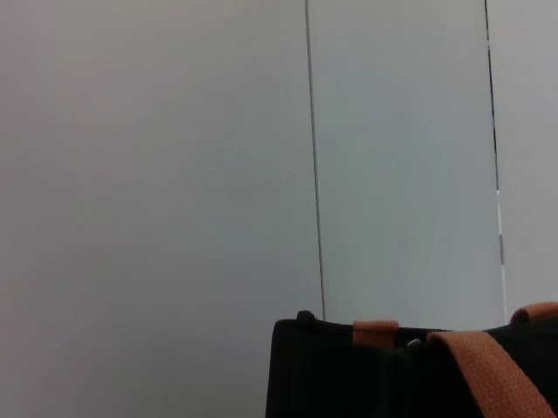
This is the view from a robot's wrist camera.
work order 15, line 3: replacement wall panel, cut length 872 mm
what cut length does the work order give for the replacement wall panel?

the work order gives a cut length of 872 mm.

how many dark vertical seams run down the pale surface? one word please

two

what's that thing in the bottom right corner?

it looks like a black fabric bag with orange straps.

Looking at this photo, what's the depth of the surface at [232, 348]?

15.2 inches

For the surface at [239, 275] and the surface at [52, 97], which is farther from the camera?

the surface at [239, 275]

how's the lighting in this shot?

dim and a bit hazy

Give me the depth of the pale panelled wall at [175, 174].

14.1 inches

